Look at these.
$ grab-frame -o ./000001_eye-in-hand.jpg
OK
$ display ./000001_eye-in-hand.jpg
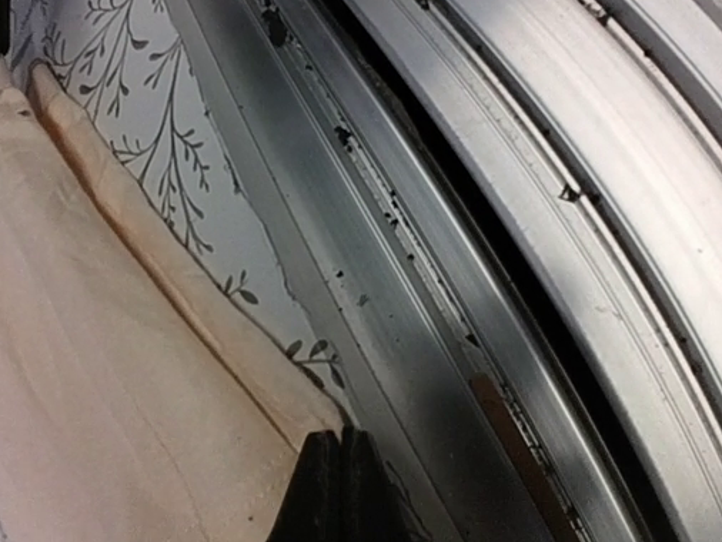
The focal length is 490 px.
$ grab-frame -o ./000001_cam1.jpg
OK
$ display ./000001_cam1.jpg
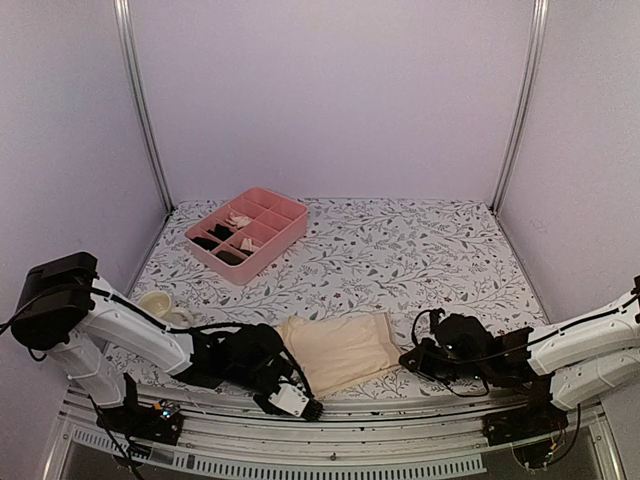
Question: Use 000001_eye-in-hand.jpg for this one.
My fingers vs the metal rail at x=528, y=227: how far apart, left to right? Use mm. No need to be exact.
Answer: right: 35 mm

